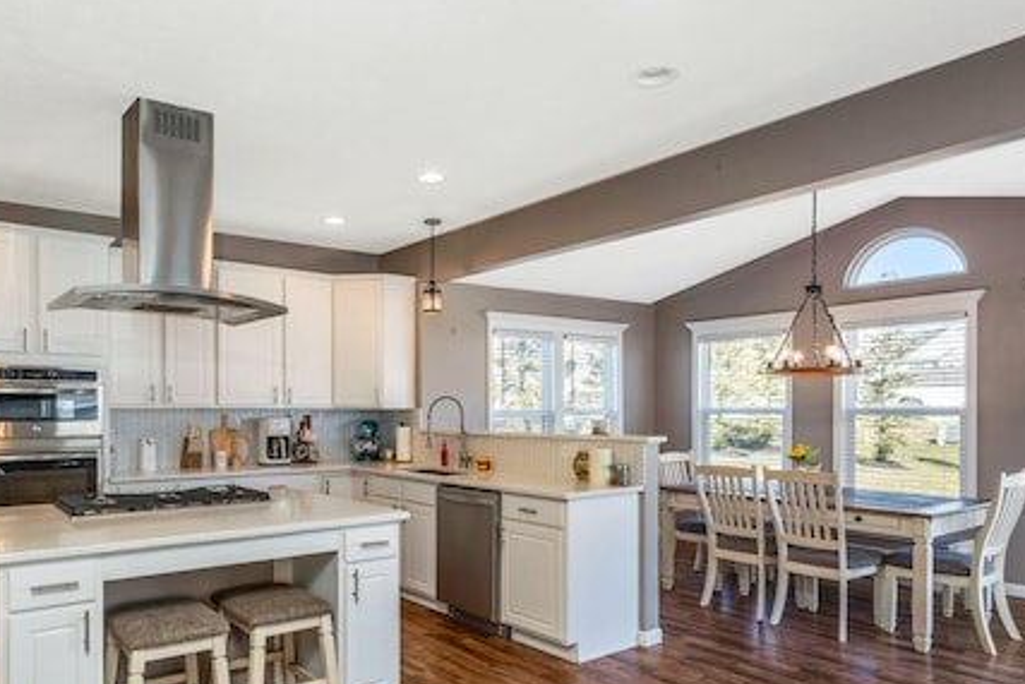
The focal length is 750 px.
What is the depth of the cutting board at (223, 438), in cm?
533.2
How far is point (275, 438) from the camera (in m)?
5.508
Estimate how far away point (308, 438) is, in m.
5.676
